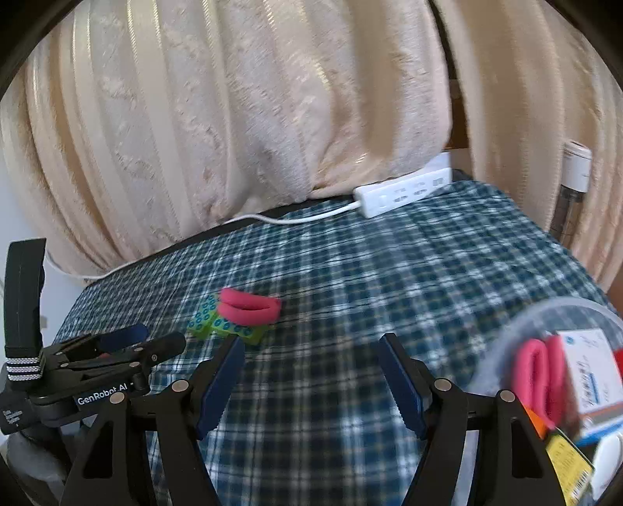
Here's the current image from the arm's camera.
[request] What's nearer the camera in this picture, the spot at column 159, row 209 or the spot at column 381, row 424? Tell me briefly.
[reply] The spot at column 381, row 424, I think.
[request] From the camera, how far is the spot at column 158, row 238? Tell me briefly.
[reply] About 50.4 cm.
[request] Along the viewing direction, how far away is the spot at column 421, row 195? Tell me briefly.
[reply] I'd say 35.8 cm.
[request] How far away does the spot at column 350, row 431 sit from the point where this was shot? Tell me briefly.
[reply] About 14.5 cm.
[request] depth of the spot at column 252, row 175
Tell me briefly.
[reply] The depth is 37.7 cm.
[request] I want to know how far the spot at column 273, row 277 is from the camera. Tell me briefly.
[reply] It's about 30.8 cm away.
